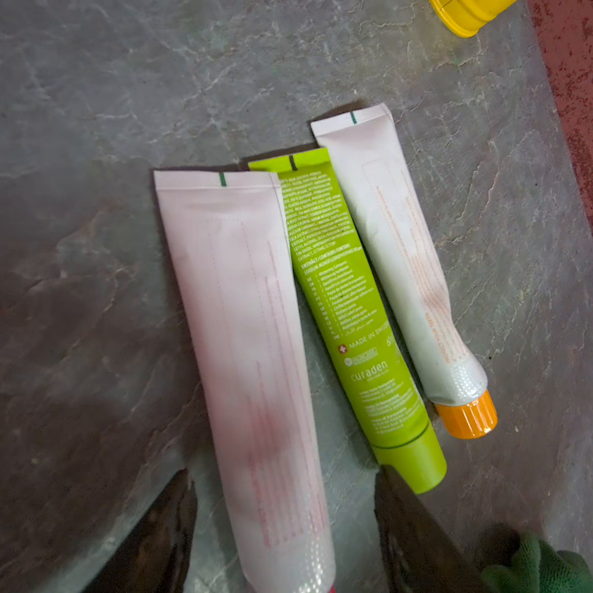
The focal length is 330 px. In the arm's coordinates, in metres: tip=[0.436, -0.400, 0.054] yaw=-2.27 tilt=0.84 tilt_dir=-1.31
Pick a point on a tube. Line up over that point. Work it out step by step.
Tube: at (221, 211)
Going straight down, the gripper lands at: (255, 466)
Error right in the image ≈ -0.011 m
Error up in the image ≈ 0.085 m
Image right, in the arm's axes = (cos(yaw), sin(yaw)) = (cos(-2.27), sin(-2.27)) = (-0.644, -0.765)
Image up, in the arm's axes = (-sin(yaw), cos(yaw)) = (0.765, -0.644)
Move = error right · image right + error up · image up = -0.011 · (-0.644, -0.765) + 0.085 · (0.765, -0.644) = (0.072, -0.046) m
Target = tip + move = (0.436, -0.400) + (0.072, -0.046) = (0.508, -0.446) m
Distance to move = √(0.072² + (-0.046)²) = 0.085 m
Lined up before the move (within 0.02 m)? 0.085 ≥ 0.02, so no
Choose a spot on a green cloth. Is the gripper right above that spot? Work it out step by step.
Green cloth: at (541, 572)
Going straight down, the gripper lands at: (255, 466)
Error right in the image ≈ 0.191 m
Error up in the image ≈ -0.084 m
Image right, in the arm's axes = (cos(yaw), sin(yaw)) = (cos(-2.27), sin(-2.27)) = (-0.644, -0.765)
Image up, in the arm's axes = (-sin(yaw), cos(yaw)) = (0.765, -0.644)
Move = error right · image right + error up · image up = 0.191 · (-0.644, -0.765) + (-0.084) · (0.765, -0.644) = (-0.187, -0.092) m
Target = tip + move = (0.436, -0.400) + (-0.187, -0.092) = (0.249, -0.492) m
Distance to move = √((-0.187)² + (-0.092)²) = 0.208 m
Lined up (within 0.02 m)? 0.208 ≥ 0.02, so no
